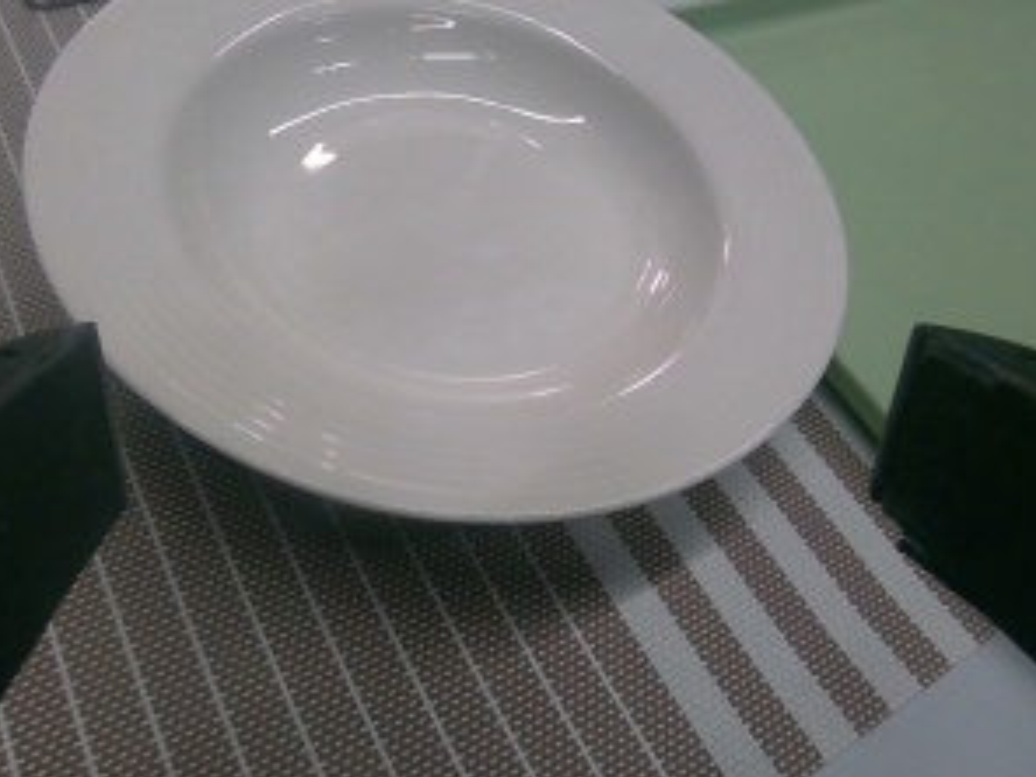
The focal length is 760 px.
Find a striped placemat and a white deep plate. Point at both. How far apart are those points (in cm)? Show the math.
Striped placemat: at (320, 670), depth ≈ 16.2 cm
White deep plate: at (439, 239), depth ≈ 22.0 cm
Offset across the image ≈ 10.8 cm
Depth offset = 22.0 - 16.2 = 5.8 cm
Total distance = √(offset across the image² + depth offset²) = √(10.8² + 5.8²) = 12.3 cm
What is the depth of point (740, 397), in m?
0.18
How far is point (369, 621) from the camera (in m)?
0.17
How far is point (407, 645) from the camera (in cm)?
16.7
